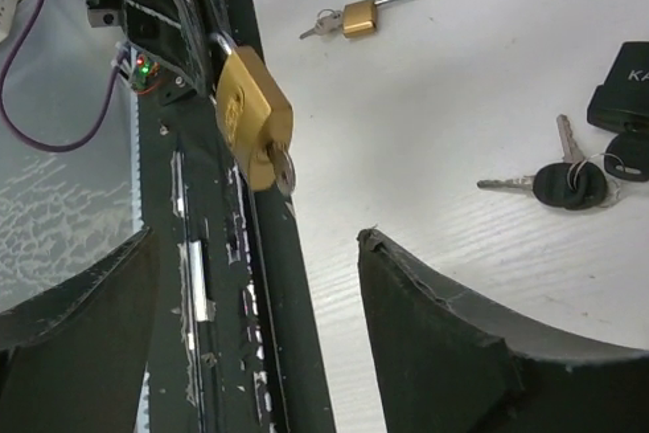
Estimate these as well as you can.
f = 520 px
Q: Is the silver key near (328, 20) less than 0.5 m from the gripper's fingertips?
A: yes
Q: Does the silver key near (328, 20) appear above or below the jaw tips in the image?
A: above
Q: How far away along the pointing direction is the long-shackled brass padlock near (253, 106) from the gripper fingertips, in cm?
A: 6.6
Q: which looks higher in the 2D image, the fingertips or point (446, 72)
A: point (446, 72)
